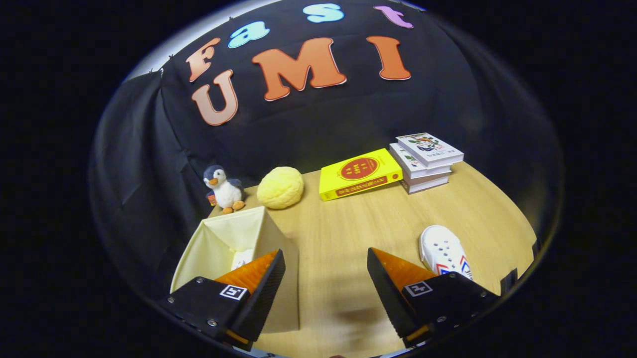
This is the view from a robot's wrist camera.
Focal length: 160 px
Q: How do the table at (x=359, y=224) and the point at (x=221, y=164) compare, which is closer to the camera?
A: table at (x=359, y=224)
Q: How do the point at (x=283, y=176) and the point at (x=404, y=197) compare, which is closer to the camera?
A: point at (x=404, y=197)
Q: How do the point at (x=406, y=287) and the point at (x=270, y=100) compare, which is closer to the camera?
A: point at (x=406, y=287)
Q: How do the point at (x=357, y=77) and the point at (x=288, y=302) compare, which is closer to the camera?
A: point at (x=288, y=302)
